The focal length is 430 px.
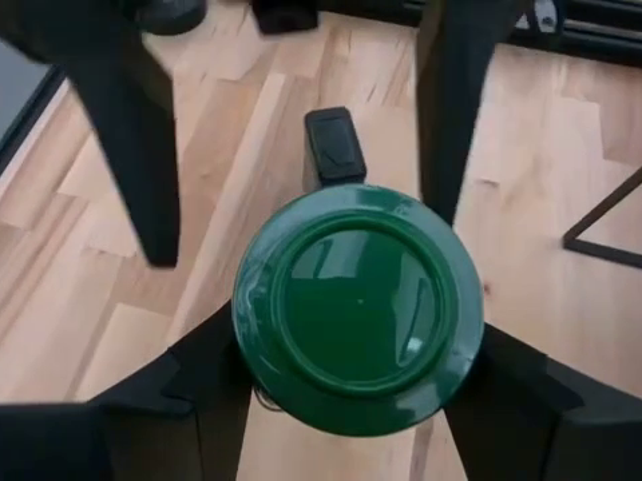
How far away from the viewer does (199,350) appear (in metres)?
0.074

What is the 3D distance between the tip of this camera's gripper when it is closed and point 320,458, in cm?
20.1

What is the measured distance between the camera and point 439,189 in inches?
4.32

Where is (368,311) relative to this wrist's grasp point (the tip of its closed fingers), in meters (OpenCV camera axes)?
(0.002, -0.007, -0.034)

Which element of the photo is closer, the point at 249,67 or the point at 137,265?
the point at 137,265

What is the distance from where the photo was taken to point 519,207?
1.185ft

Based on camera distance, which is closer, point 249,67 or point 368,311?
point 368,311

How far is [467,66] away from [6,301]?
0.342m

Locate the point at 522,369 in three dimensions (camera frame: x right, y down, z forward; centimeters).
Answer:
(3.3, 2.1, 7.1)

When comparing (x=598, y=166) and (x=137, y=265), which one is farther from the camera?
(x=598, y=166)

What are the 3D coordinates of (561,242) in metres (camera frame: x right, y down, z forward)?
(0.189, 0.002, 0.349)

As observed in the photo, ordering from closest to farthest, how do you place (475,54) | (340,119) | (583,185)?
(475,54)
(340,119)
(583,185)

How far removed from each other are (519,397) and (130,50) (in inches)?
4.84

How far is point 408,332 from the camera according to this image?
75 mm

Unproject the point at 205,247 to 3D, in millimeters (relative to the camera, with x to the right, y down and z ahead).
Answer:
(-89, 6, 331)

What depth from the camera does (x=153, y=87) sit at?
12.7 centimetres

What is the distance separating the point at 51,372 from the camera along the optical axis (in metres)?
0.285

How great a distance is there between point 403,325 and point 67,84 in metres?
0.438

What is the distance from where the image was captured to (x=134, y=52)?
0.118 metres

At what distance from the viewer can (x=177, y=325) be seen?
30.4 centimetres

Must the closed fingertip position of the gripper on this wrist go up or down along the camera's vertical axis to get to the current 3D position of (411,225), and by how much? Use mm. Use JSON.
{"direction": "up", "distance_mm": 22}

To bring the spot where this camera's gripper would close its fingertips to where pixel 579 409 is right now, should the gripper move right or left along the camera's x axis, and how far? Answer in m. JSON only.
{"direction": "right", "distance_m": 0.029}

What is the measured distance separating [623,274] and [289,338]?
35.6 centimetres

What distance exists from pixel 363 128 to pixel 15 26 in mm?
310

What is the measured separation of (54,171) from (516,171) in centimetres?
39.2

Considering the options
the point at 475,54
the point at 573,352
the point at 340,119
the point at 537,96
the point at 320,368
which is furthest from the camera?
the point at 537,96

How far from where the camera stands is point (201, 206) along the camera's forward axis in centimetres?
34.7
